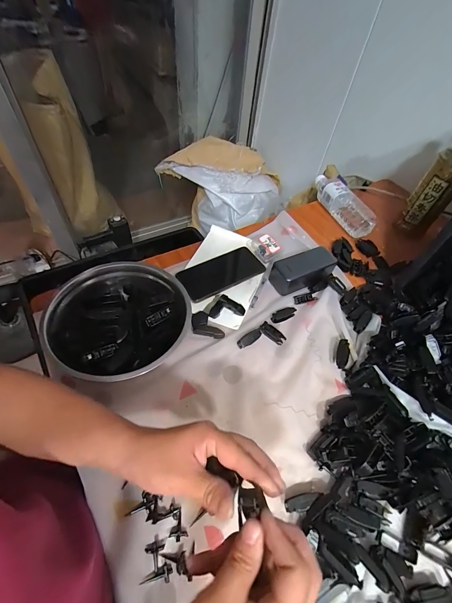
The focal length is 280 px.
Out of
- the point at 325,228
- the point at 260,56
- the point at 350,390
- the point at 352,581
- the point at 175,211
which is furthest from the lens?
the point at 175,211

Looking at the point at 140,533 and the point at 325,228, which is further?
the point at 325,228

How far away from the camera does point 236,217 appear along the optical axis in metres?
1.204

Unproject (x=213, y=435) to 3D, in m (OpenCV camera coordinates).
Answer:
(-0.010, 0.115, 0.241)

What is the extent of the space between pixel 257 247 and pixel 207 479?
46.8 cm

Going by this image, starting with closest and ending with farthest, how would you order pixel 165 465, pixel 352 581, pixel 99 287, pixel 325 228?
pixel 165 465 < pixel 352 581 < pixel 99 287 < pixel 325 228

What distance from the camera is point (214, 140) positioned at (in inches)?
43.84

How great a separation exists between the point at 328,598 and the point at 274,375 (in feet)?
0.823

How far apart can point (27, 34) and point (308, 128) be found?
1.558m

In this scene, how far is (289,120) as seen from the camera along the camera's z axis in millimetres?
1228

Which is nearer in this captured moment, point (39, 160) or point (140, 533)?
point (140, 533)

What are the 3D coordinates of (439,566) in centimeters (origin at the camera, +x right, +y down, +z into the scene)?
(25.7, 31.8, 32.0)

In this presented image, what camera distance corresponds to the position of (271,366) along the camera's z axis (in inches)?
17.85

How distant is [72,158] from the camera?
3.412ft

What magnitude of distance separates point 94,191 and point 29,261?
0.389 metres

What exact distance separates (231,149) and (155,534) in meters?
1.134

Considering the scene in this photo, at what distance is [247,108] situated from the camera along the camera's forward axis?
1.151 metres

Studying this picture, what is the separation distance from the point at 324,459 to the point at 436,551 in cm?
16.2

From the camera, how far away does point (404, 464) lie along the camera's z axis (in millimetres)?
350

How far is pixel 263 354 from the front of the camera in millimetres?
466

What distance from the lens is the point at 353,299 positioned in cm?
53.3

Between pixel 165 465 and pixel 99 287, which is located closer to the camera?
pixel 165 465

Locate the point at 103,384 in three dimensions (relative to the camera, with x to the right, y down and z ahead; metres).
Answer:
(-0.170, 0.117, 0.400)
